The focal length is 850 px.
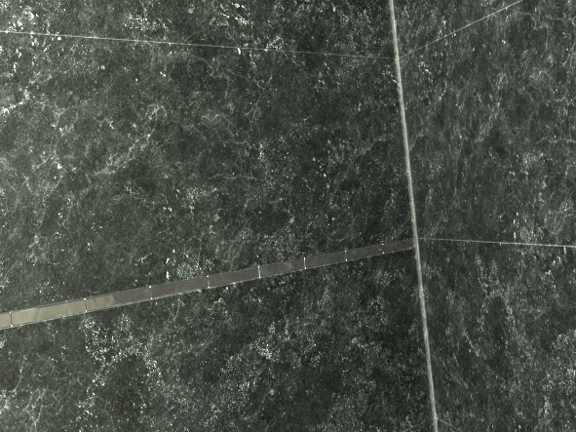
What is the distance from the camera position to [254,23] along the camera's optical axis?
2232 mm

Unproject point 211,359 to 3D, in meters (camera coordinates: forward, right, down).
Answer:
(2.10, -0.17, 0.33)

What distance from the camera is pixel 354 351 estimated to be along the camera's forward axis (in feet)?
7.87

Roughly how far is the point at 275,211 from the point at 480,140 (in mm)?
556

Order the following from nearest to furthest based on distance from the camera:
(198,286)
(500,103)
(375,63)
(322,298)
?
(500,103)
(198,286)
(322,298)
(375,63)

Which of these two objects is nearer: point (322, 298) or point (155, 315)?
point (155, 315)

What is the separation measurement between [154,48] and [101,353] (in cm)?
68

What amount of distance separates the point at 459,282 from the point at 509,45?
714mm

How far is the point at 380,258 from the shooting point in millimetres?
2483

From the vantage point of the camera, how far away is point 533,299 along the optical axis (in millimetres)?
1914

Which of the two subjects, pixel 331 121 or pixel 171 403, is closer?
pixel 171 403

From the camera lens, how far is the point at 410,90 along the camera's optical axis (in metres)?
2.50

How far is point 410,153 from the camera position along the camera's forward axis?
255 cm

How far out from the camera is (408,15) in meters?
2.45

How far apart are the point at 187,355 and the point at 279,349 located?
0.26 m

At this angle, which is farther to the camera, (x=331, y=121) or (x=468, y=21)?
(x=331, y=121)

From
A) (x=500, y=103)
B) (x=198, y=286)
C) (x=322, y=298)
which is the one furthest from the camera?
(x=322, y=298)

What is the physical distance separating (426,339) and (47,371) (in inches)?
45.0

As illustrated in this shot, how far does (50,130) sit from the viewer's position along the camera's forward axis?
6.19 ft

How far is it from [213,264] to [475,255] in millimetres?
654

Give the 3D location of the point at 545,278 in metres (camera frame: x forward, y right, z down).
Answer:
(1.85, 0.57, 0.14)

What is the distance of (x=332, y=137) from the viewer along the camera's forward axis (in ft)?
7.83

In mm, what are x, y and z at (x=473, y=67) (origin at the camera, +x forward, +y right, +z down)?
(2083, 455, -371)
